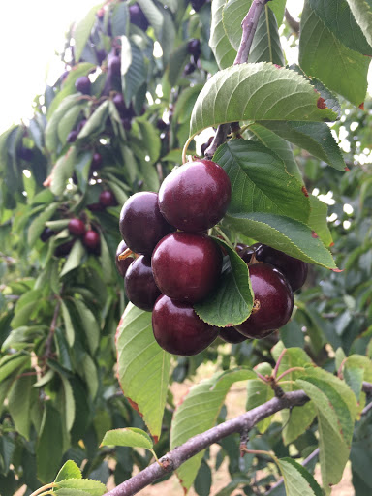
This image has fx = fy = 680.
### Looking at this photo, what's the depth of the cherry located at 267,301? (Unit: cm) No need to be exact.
26cm

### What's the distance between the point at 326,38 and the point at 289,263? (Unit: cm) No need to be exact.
11cm

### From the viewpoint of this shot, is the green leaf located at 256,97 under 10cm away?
no

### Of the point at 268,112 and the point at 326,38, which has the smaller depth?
the point at 268,112

